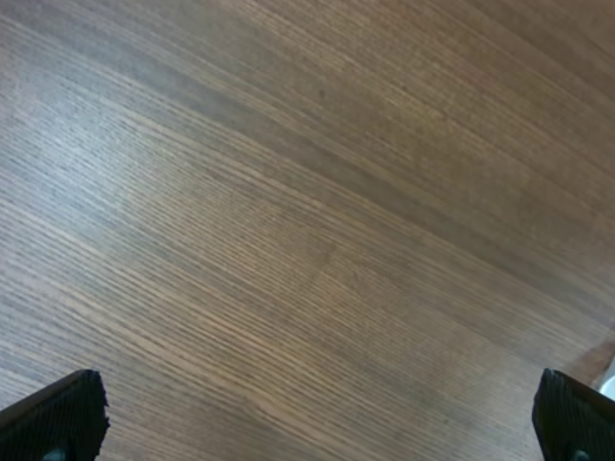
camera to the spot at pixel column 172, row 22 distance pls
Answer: roughly 0.240 metres
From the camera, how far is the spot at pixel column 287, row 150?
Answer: roughly 0.248 metres
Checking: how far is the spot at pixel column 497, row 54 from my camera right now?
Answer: roughly 0.277 metres
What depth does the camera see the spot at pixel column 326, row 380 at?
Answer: roughly 0.246 metres
